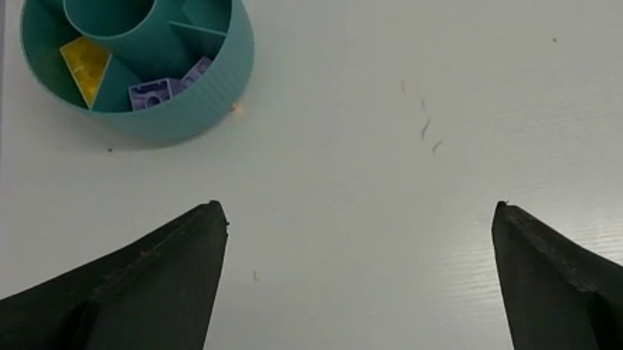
**Question:** I want to add a text label beside the yellow lego near (85,58) on its side facing the gripper. Should it go to the right or left of the yellow lego near (85,58)?
**Answer:** Right

**Question:** If this image were projected onto a see-through screen, is the yellow lego near (85,58) on the left or right for viewers behind the screen?
**Answer:** Right

